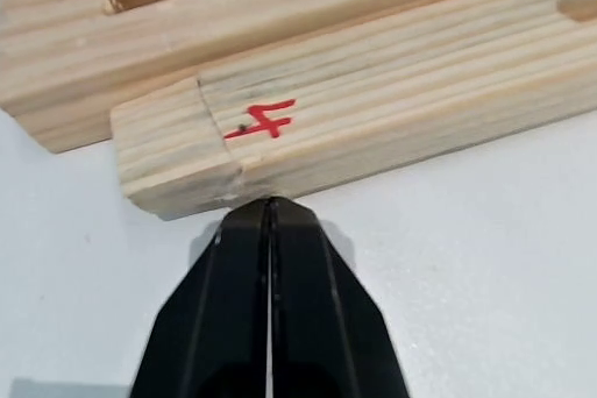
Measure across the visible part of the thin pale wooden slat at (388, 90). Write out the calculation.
True size: about 3.9 cm
Opposite edges: (370, 22), (408, 162)
Size in the image = sqrt((408 - 370)^2 + (162 - 22)^2) = 145 px
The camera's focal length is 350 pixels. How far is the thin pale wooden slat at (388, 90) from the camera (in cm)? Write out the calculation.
Distance from the camera = focal length * true size / size in the image = 350 * 3.9 / 145 = 9.4 cm
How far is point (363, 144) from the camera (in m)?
0.085
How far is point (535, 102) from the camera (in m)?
0.088
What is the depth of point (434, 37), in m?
0.091
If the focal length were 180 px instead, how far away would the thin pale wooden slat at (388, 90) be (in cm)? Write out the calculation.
Distance from the camera = focal length * true size / size in the image = 180 * 3.9 / 145 = 4.8 cm
